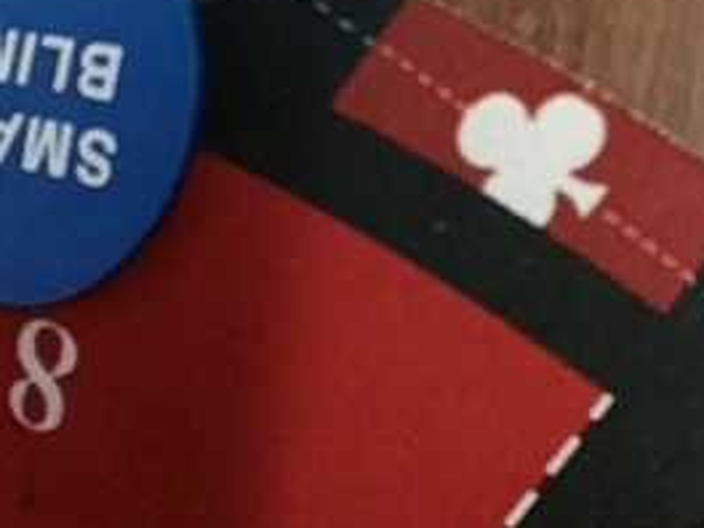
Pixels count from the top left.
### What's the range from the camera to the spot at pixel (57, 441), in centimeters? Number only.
10.7

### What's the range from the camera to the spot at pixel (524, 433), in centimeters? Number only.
9.3

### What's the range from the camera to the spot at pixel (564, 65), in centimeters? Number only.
9.2

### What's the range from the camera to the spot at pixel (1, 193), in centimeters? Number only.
10.3

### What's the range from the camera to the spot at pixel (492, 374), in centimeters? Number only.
9.3

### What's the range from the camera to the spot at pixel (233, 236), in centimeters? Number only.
10.0

